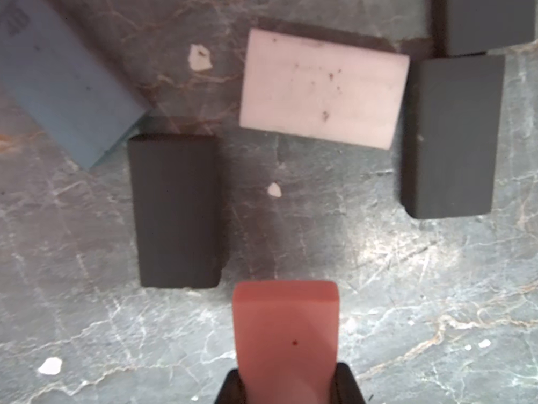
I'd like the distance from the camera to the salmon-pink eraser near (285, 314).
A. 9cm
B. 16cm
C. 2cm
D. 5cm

A

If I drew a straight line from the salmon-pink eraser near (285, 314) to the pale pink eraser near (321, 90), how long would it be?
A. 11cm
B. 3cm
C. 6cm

C

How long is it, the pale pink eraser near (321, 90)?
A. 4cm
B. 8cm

A

